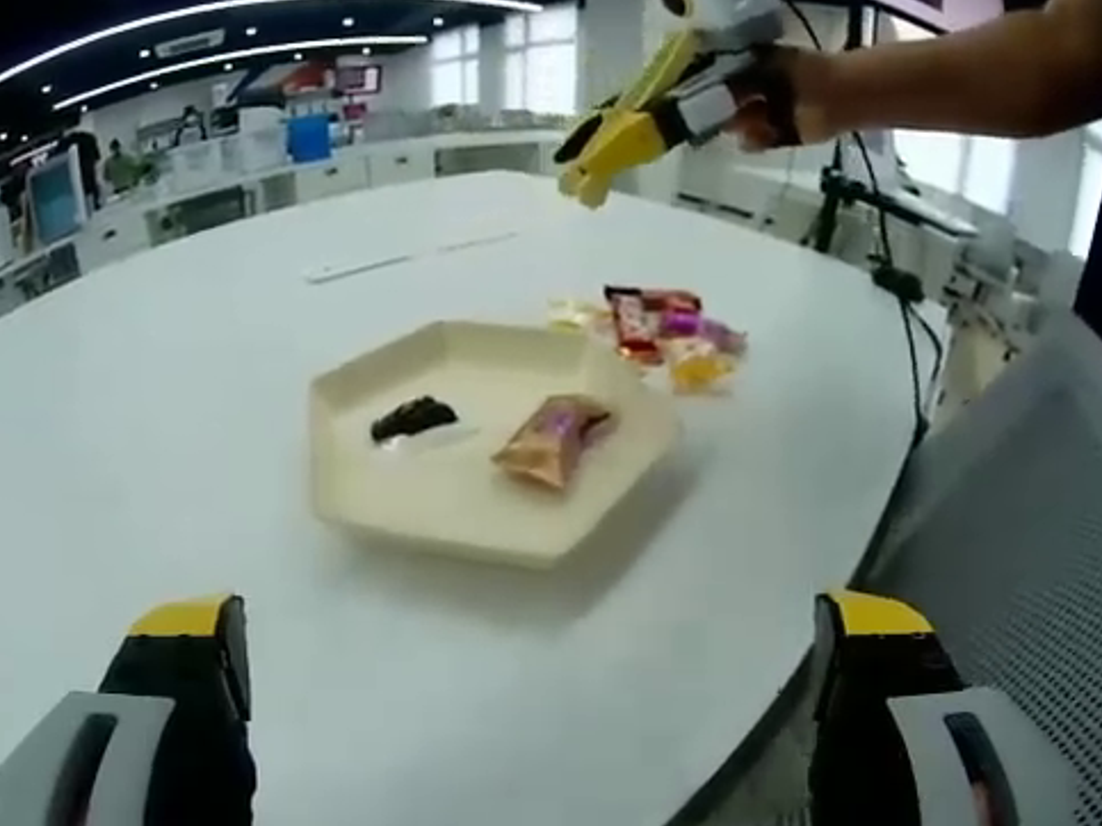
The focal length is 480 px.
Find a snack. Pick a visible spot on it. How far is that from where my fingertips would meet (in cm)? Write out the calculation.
Where the fingertips would meet: pixel (510, 584), depth ≈ 12.4 cm
Snack: pixel (541, 452), depth ≈ 25.0 cm
Forward = object depth − fingertip depth = 25.0 − 12.4 = 12.6 cm
Right of the fingertips ≈ 1.4 cm
Down from the fingertips ≈ -2.2 cm
Total distance = √(forward² + right² + down²) = √(12.6² + 1.4² + (-2.2)²) = 12.9 cm
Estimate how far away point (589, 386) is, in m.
0.330
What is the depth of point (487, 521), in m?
0.232
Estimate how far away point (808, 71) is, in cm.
21.8
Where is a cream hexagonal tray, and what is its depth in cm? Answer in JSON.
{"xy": [434, 494], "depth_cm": 24.7}
